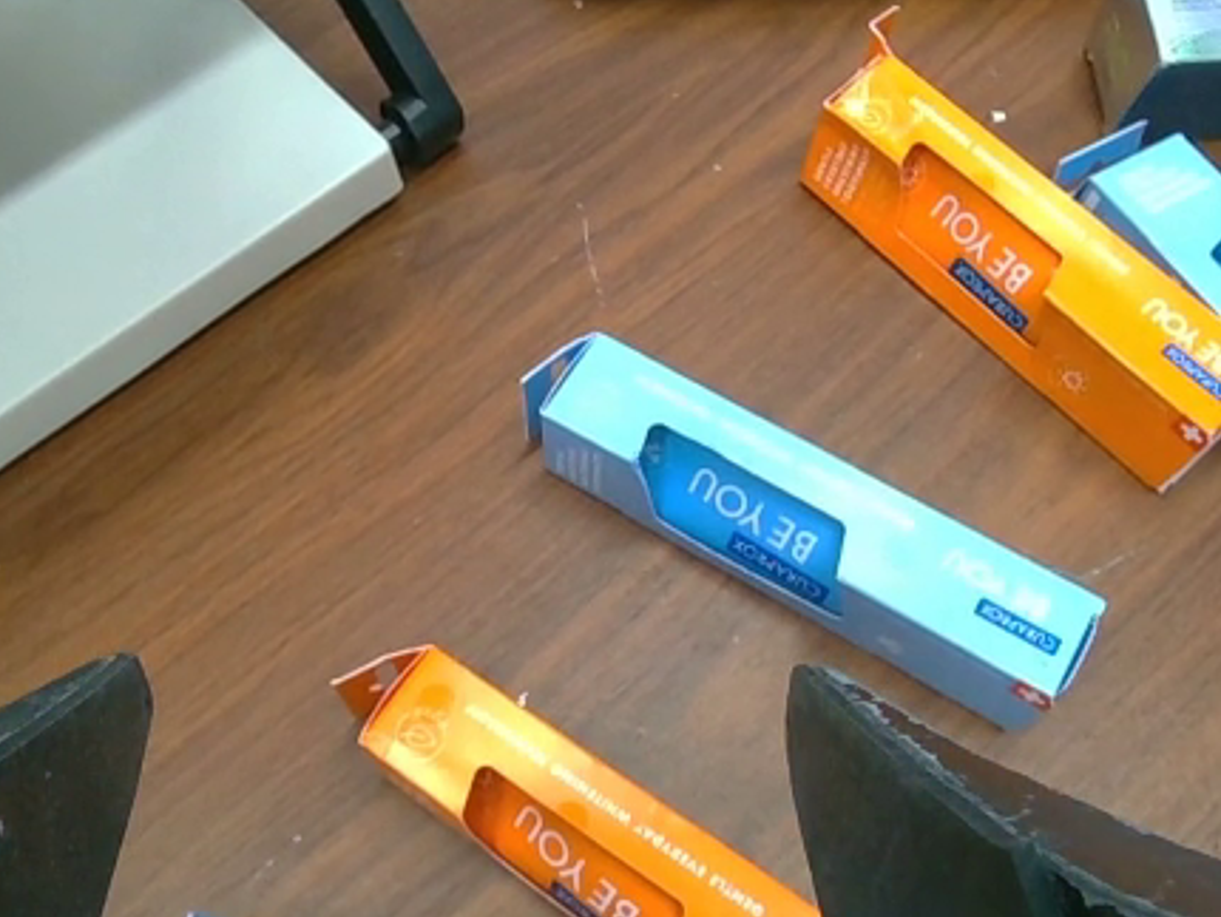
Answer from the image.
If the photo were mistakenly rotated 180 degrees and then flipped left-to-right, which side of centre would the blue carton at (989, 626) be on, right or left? right
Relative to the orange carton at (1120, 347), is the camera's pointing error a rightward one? no
